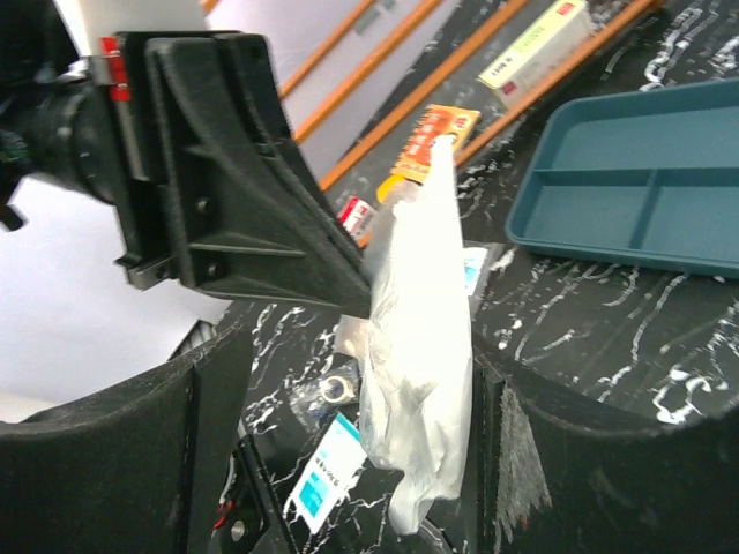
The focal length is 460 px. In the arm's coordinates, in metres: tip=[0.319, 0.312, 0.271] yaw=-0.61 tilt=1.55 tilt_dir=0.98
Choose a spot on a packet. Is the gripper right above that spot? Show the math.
Packet: pixel (422, 346)
Where the gripper would land: (592, 478)
Offset right in the image ≈ 0.026 m, after correcting for the viewing angle (in raw pixels, the point is left of the landing spot)
Offset up in the image ≈ -0.012 m, after correcting for the viewing angle (in raw pixels, the point is above the landing spot)
Image right, in the arm's axes = (cos(yaw), sin(yaw)) = (cos(-0.61), sin(-0.61)) = (0.820, -0.573)
Image up, in the arm's axes = (-sin(yaw), cos(yaw)) = (0.573, 0.820)
Move = offset right × image right + offset up × image up = 0.026 × (0.820, -0.573) + (-0.012) × (0.573, 0.820) = (0.014, -0.025) m
Goal = tip + move = (0.319, 0.312) + (0.014, -0.025) = (0.333, 0.287) m
Distance to move = √(0.014² + (-0.025)²) = 0.029 m
Lined up (within 0.02 m)? 0.029 ≥ 0.02, so no
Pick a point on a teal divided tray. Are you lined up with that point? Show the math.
Teal divided tray: pixel (624, 196)
Where the gripper would land: (592, 478)
Offset right in the image ≈ 0.095 m
Offset up in the image ≈ 0.205 m
Image right, in the arm's axes = (cos(yaw), sin(yaw)) = (cos(-0.61), sin(-0.61)) = (0.820, -0.573)
Image up, in the arm's axes = (-sin(yaw), cos(yaw)) = (0.573, 0.820)
Move = offset right × image right + offset up × image up = 0.095 × (0.820, -0.573) + 0.205 × (0.573, 0.820) = (0.195, 0.114) m
Goal = tip + move = (0.319, 0.312) + (0.195, 0.114) = (0.514, 0.426) m
Distance to move = √(0.195² + 0.114²) = 0.226 m
Lined up (within 0.02 m)? 0.226 ≥ 0.02, so no
